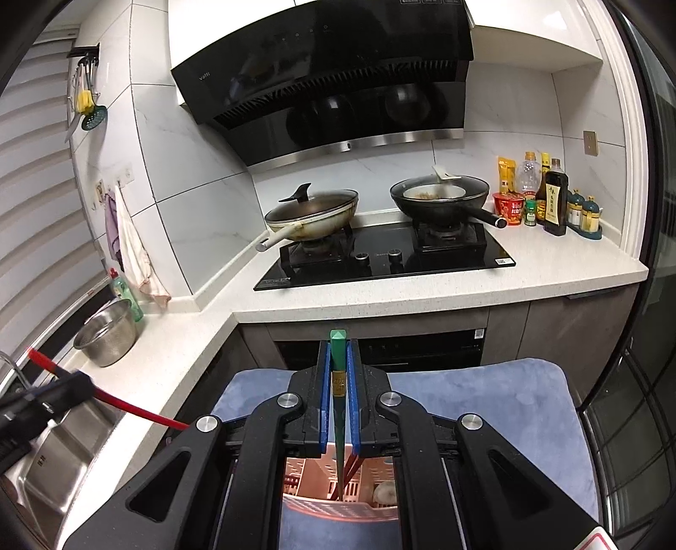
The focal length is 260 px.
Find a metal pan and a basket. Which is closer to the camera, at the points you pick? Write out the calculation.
Metal pan: at (306, 218), depth ≈ 72.7 cm
Basket: at (311, 480), depth ≈ 24.3 cm
Compare the depths: 24.3 < 72.7
Answer: basket
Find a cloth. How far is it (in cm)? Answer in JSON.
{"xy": [139, 272], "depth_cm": 61.8}
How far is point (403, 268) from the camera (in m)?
0.69
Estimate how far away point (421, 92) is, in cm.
65.6
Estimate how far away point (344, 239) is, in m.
0.89
